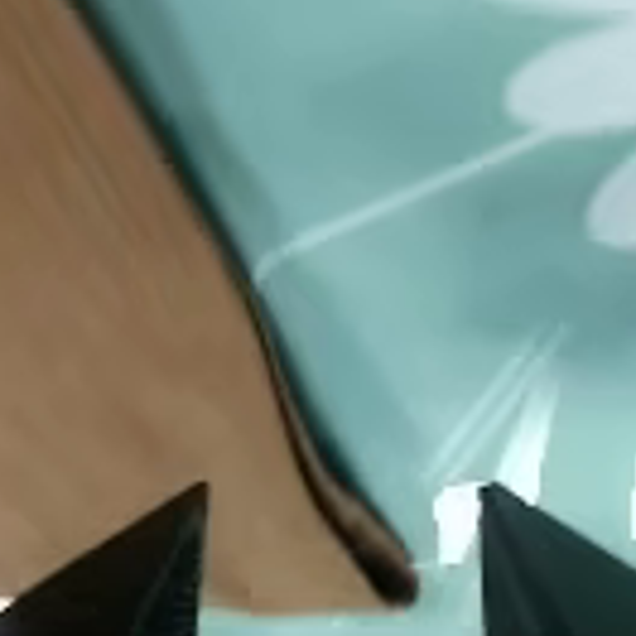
**Is the spot at column 474, row 440 less than 40 cm out from the lens?**
Yes.

**Could you estimate how far the spot at column 190, row 185 is from the camera in centimeters?**
~21.3 cm.

**Which has more distance from the camera: the spot at column 522, row 36 or the spot at column 301, row 436?**
The spot at column 301, row 436.

**Depth to the spot at column 373, row 310, please. Measure in centimeters.**
~20.6 cm.

**Distance of the spot at column 98, row 12 from the lens in centimeters?**
~20.1 cm.

